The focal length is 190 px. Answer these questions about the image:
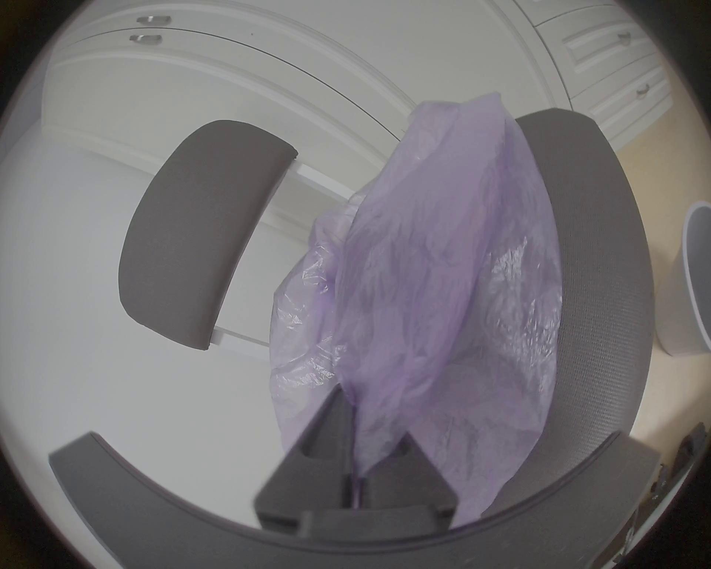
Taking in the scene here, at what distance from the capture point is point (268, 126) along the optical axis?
0.300 metres

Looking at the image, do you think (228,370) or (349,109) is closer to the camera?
(349,109)

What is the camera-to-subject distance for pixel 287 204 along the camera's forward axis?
18.74 inches

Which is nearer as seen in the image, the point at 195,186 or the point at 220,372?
the point at 195,186

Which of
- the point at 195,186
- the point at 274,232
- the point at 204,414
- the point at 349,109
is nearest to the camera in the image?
the point at 195,186

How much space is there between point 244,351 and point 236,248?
168 mm

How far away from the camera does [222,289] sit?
25.7 cm

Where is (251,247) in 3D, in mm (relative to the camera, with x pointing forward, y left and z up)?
(657, 382, 141)

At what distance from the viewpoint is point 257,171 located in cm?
26.6

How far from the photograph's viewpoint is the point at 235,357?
1.537 feet

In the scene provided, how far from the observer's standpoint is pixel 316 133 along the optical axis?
32.4 centimetres

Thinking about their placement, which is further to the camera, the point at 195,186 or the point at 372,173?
the point at 372,173

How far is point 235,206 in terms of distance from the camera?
255mm

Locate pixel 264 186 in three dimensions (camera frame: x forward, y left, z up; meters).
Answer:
(0.276, 0.148, 0.162)

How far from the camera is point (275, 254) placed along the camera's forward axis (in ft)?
2.271

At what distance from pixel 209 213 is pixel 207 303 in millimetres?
137

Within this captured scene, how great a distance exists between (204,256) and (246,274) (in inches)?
17.41

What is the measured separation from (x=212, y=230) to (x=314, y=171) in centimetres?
21.2

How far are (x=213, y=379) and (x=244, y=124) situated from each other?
611 mm

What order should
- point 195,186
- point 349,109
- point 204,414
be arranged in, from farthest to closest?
point 204,414 > point 349,109 > point 195,186

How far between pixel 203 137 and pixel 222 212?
15.5 centimetres

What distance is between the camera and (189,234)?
22.4 cm

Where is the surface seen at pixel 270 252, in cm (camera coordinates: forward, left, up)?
(68.0, 31.6, 12.6)
